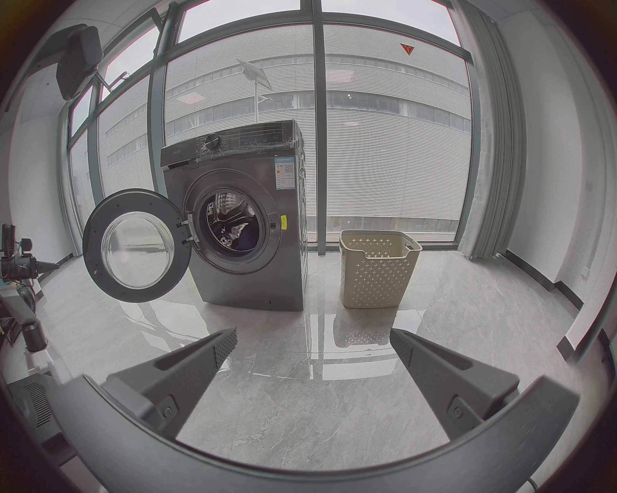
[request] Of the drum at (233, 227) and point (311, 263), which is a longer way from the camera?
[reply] point (311, 263)
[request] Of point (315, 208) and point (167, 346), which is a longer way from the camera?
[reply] point (315, 208)
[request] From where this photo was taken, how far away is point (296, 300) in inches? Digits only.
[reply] 30.4
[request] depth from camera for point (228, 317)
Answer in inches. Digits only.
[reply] 30.3
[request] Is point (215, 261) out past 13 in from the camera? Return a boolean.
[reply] True
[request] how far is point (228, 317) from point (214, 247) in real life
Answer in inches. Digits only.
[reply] 14.6
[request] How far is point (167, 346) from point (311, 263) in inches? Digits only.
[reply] 40.7
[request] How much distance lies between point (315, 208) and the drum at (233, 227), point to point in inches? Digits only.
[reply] 29.9
